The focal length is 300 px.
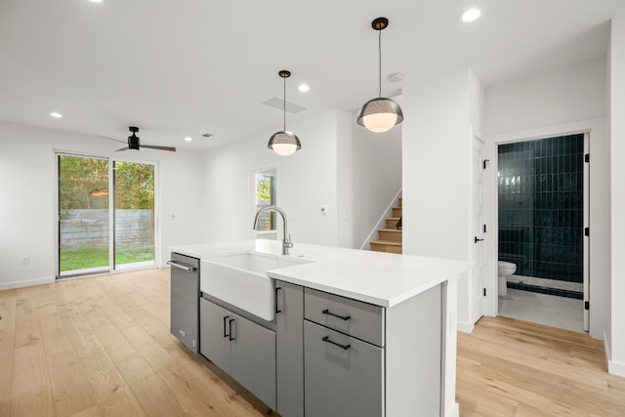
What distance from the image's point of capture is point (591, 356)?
2551 millimetres

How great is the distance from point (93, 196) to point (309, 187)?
4.20 m

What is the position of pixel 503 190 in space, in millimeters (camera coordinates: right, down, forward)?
(3445, -317, 5453)

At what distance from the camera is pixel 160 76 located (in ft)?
10.6

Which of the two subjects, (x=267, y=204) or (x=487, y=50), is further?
(x=267, y=204)

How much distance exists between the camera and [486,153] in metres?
3.54

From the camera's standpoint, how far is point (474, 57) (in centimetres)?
284

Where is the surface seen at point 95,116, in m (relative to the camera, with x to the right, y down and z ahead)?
(-3.25, -1.37, 4.52)

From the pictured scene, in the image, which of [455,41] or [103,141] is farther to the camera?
[103,141]

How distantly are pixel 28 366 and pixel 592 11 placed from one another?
5118 mm

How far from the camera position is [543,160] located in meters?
5.00

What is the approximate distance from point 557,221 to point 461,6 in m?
4.36

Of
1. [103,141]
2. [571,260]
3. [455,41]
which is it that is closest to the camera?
[455,41]

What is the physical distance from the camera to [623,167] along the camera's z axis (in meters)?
2.26

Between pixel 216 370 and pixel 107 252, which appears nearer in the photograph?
pixel 216 370

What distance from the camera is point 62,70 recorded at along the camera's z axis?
120 inches

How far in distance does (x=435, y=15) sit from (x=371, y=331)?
227 cm

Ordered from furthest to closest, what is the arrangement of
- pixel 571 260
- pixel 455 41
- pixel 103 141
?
1. pixel 103 141
2. pixel 571 260
3. pixel 455 41

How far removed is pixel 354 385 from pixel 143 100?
412 centimetres

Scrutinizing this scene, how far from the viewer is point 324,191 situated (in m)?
4.52

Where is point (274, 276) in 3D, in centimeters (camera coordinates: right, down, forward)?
(-20, 37, 163)

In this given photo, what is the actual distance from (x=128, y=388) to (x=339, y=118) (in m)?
3.83

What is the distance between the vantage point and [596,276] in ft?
9.66
